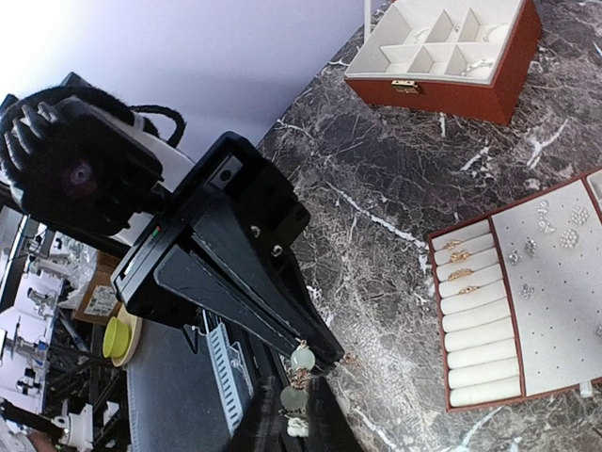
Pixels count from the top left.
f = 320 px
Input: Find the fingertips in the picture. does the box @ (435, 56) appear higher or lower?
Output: higher
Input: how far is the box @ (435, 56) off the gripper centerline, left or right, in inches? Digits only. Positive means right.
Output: 7.5
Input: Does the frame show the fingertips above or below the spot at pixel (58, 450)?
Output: above
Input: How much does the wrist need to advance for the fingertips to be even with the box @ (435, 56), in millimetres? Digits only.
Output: 360
